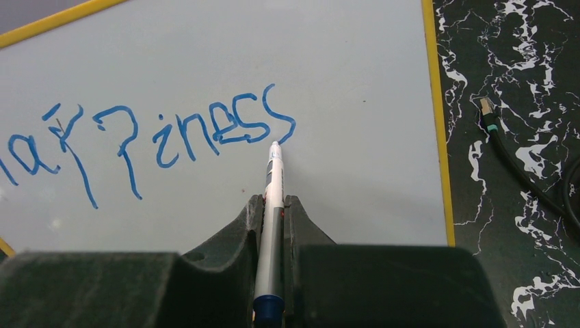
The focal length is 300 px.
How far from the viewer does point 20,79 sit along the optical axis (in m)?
0.18

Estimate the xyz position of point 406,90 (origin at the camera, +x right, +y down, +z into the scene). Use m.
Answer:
(0.076, -0.050, 0.192)

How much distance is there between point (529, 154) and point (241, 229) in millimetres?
352

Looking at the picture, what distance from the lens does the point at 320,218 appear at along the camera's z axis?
232 millimetres

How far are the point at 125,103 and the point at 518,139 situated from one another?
38.6cm

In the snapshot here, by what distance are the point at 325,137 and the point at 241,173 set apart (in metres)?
0.07

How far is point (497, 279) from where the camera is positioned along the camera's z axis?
10.58 inches

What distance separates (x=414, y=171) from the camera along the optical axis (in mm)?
218

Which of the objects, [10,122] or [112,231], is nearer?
[10,122]

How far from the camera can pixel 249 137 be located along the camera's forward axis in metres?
0.20

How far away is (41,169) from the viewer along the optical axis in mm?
204

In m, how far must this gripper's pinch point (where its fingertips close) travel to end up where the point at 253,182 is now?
0.07

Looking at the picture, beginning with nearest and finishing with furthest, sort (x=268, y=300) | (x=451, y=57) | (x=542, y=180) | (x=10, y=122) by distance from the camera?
1. (x=268, y=300)
2. (x=10, y=122)
3. (x=542, y=180)
4. (x=451, y=57)

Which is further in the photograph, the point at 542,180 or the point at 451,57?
the point at 451,57

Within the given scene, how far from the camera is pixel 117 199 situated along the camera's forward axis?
21.7 cm

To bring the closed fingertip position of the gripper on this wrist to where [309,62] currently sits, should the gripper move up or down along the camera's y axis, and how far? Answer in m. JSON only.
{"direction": "up", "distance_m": 0.082}

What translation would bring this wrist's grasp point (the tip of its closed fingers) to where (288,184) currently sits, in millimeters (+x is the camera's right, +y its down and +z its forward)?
(7, -5, 69)

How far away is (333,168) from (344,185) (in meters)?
0.02

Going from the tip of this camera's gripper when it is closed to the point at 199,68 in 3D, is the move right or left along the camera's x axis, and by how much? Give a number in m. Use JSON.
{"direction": "left", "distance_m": 0.048}

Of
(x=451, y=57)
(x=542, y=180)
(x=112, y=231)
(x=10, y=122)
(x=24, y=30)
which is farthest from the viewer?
(x=451, y=57)

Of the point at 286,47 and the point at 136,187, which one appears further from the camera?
the point at 136,187

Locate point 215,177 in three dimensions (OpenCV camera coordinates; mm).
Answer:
(-54, 7, 214)

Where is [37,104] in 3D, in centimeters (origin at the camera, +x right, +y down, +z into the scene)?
(-16.1, -4.0, 18.6)

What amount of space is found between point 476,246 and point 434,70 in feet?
0.63

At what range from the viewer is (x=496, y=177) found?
31.2cm

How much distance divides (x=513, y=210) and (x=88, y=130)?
37.6 cm

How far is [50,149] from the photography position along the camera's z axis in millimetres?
199
